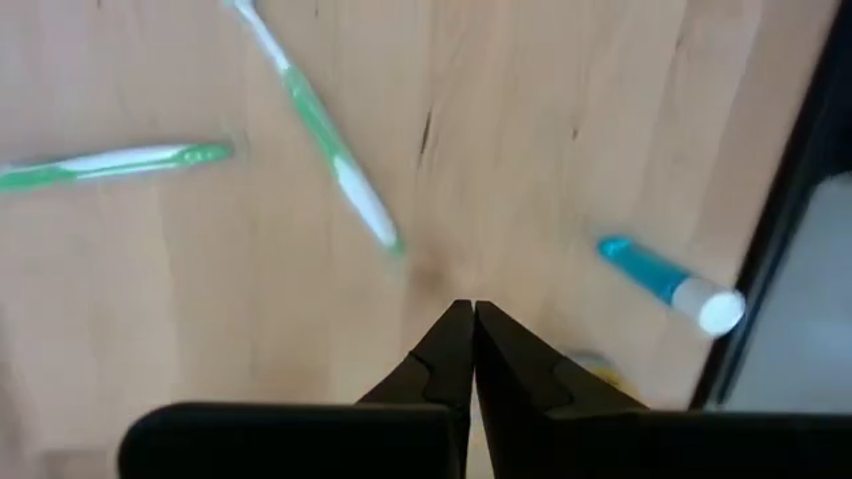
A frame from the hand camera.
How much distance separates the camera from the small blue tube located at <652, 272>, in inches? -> 9.2
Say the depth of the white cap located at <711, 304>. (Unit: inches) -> 7.8
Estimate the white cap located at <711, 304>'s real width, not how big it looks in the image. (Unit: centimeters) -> 1.9
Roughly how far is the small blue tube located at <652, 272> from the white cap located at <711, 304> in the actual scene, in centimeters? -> 4.0
